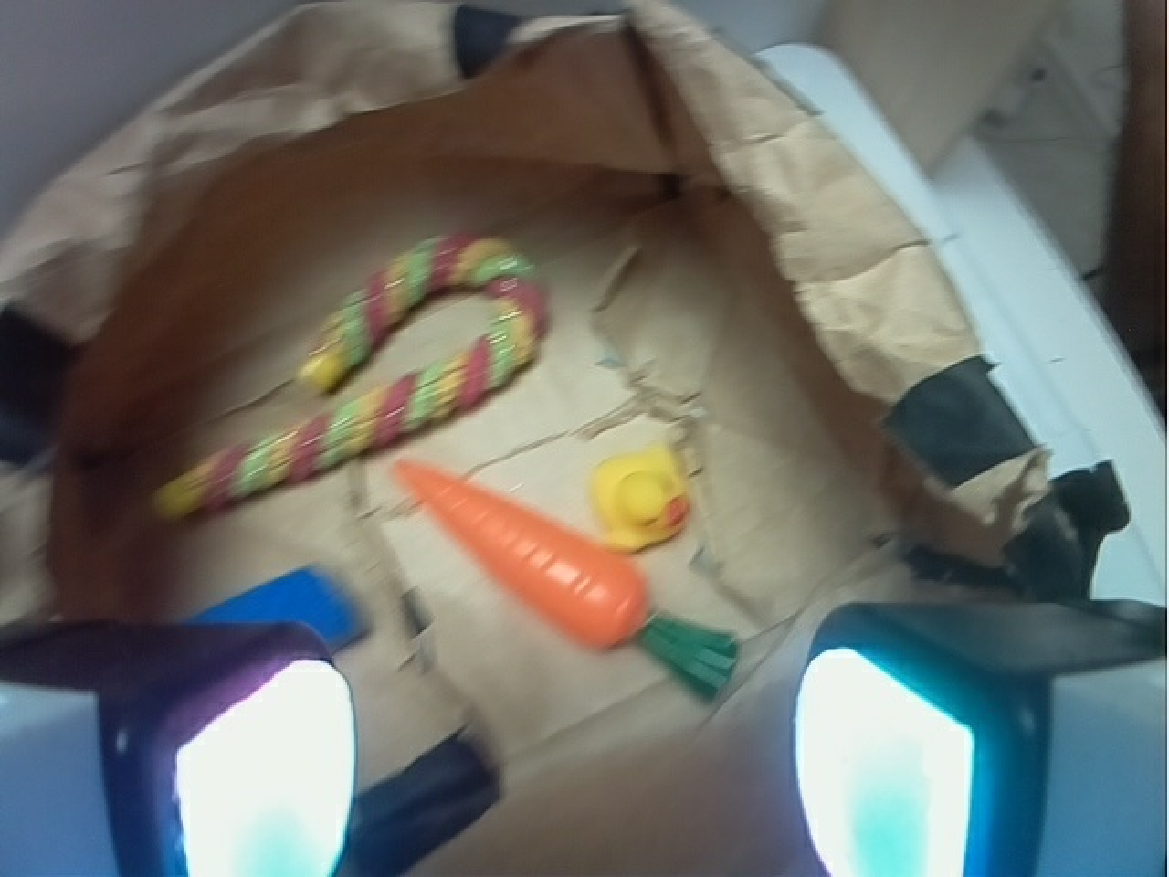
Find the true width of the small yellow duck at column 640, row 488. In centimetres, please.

3.0 cm

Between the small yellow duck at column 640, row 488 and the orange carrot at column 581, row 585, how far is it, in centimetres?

3.7 cm

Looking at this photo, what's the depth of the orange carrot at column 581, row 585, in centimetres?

18.8 cm

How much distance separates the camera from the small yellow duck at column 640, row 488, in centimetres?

19.8 cm

